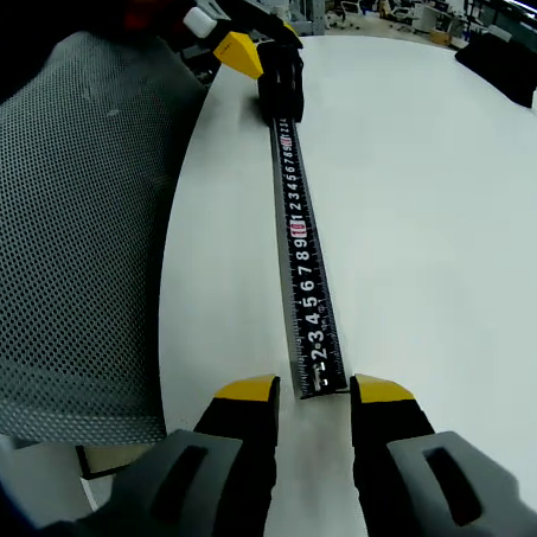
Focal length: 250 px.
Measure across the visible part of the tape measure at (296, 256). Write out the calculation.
Physical size: about 2.6 cm
Edge pixels: (280, 260), (320, 252)
Size in the image = sqrt((320 - 280)^2 + (260 - 252)^2) = 41 px
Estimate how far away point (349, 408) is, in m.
0.12
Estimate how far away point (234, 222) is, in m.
0.18
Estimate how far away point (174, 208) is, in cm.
19.3
